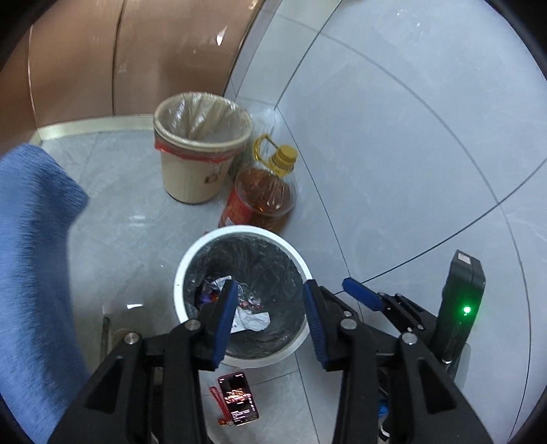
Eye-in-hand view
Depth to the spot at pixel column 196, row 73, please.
About 57.0cm
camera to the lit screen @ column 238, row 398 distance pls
About 41.3cm
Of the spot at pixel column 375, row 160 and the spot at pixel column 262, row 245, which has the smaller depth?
The spot at pixel column 375, row 160
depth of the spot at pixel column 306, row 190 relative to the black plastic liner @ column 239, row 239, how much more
About 12.2cm
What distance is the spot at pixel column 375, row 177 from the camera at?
About 31.9cm
